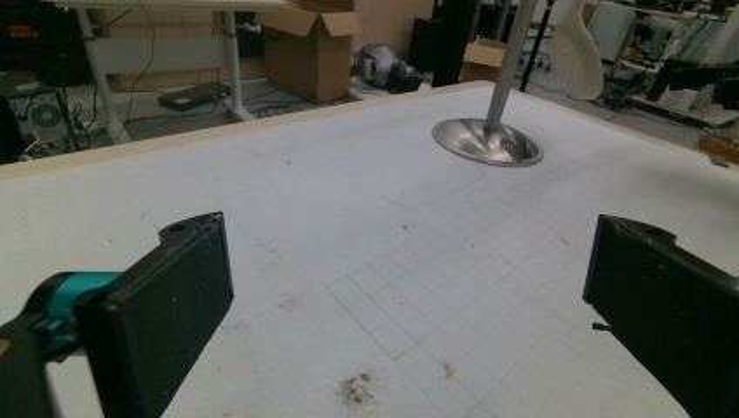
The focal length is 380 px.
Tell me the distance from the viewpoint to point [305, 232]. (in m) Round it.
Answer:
0.32 meters.
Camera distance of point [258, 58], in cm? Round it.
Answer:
247 centimeters.
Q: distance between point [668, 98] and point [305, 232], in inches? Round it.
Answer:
140 inches.
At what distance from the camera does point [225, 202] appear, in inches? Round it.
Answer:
13 inches.
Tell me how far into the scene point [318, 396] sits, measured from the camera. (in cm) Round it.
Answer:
20 centimeters.
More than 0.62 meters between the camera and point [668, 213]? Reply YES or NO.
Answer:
NO.
